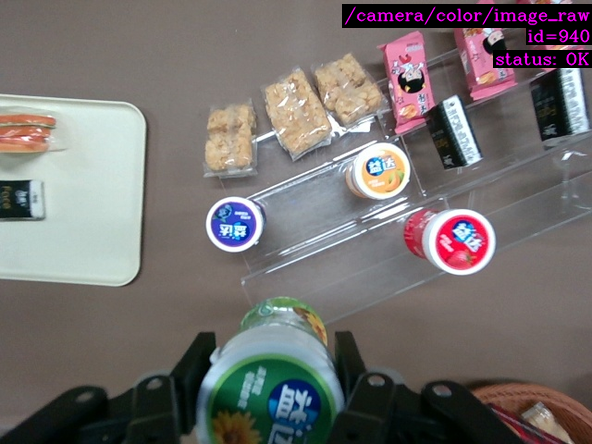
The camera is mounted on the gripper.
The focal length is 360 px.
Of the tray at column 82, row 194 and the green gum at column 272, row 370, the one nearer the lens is the green gum.
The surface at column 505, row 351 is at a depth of 53 cm.
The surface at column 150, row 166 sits 52 cm from the camera.
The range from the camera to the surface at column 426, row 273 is 52 cm.
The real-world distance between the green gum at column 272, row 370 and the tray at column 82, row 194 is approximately 51 cm.
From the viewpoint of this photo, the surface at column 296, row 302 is 20 cm away.
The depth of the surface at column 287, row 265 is 52 cm.
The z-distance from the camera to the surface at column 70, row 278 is 52 cm.
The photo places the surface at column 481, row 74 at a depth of 45 cm.
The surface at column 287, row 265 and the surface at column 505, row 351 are 35 cm apart.
